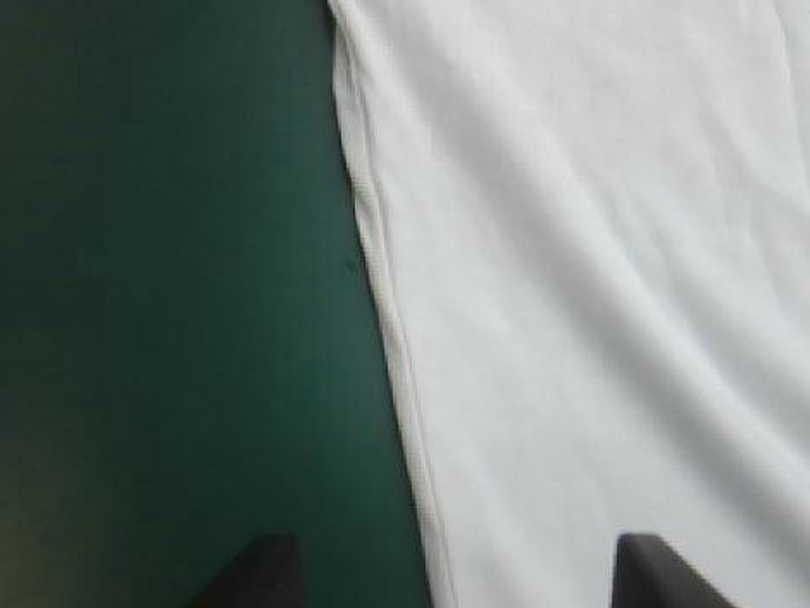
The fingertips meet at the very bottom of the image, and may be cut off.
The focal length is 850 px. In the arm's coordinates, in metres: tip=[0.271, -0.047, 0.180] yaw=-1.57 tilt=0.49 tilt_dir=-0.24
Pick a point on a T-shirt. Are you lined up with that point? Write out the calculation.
T-shirt: pixel (688, 259)
Spot straight below the gripper: (412, 537)
Gap right in the image ≈ 0.078 m
Gap up in the image ≈ 0.074 m
Image right, in the arm's axes = (cos(yaw), sin(yaw)) = (cos(-1.57), sin(-1.57)) = (0.001, -1.000)
Image up, in the arm's axes = (-sin(yaw), cos(yaw)) = (1.000, 0.001)
Move = gap right × image right + gap up × image up = 0.078 × (0.001, -1.000) + 0.074 × (1.000, 0.001) = (0.074, -0.078) m
New position = tip + move = (0.271, -0.047) + (0.074, -0.078) = (0.345, -0.125) m
Distance to move = √(0.074² + (-0.078)²) = 0.108 m
Lined up (within 0.02 m)? 0.108 ≥ 0.02, so no
